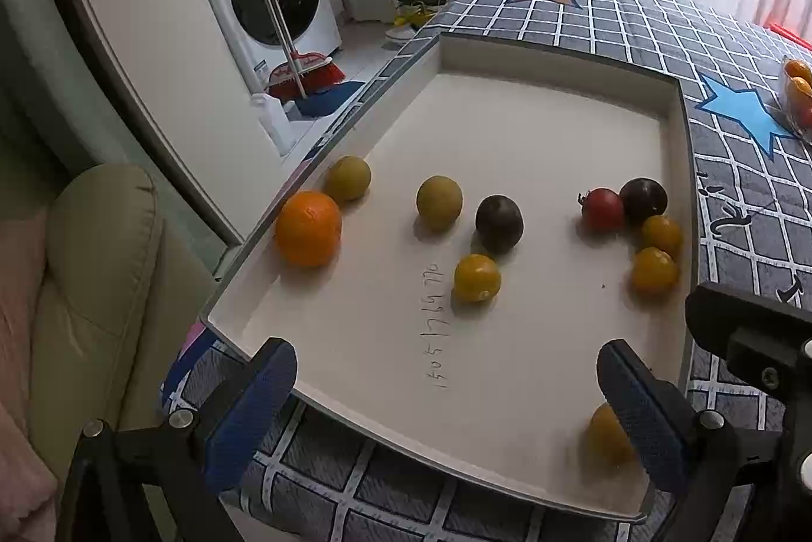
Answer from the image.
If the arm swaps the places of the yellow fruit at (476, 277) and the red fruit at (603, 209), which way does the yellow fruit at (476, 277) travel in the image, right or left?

Right

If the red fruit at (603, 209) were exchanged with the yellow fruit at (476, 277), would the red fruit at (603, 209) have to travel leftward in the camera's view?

Yes

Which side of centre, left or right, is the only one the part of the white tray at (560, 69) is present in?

Right

